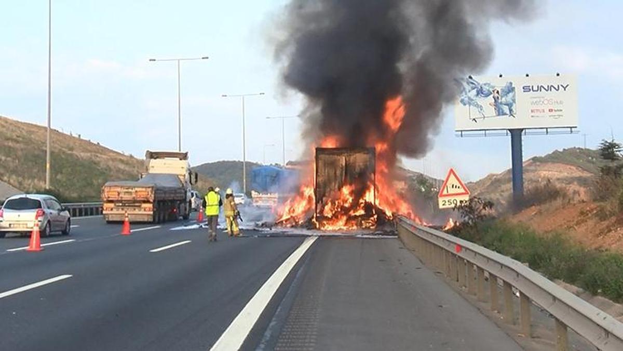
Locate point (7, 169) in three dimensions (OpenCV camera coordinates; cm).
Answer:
(-2611, -53, 6544)

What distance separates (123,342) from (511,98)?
3762 centimetres

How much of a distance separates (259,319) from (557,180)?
6047cm

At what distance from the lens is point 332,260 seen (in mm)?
16500

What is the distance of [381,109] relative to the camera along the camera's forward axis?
98.4ft

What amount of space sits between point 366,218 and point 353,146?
3126 mm

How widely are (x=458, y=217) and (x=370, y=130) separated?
5.68 metres

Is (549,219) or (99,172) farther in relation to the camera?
(99,172)

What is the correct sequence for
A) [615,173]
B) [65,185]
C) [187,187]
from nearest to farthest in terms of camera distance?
[615,173], [187,187], [65,185]

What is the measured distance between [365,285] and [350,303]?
2.07 m

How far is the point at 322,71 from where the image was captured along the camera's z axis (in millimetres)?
29578

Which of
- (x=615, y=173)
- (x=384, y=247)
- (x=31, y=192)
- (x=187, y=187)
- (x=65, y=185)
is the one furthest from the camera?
(x=65, y=185)

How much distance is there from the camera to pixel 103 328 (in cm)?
816

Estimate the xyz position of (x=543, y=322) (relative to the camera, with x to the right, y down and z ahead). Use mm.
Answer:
(2809, 1776, 9227)

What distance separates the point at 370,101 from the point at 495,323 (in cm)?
2169

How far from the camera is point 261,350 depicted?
7.04 meters

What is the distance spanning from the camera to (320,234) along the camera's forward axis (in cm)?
2602

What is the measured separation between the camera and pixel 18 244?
20984mm

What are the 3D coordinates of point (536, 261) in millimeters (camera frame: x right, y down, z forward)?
(4314, 1646, 14664)

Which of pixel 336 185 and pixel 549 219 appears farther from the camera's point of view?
pixel 336 185

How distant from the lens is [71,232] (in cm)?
2708

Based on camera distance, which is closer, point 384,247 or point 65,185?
point 384,247

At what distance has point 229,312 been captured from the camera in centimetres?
927
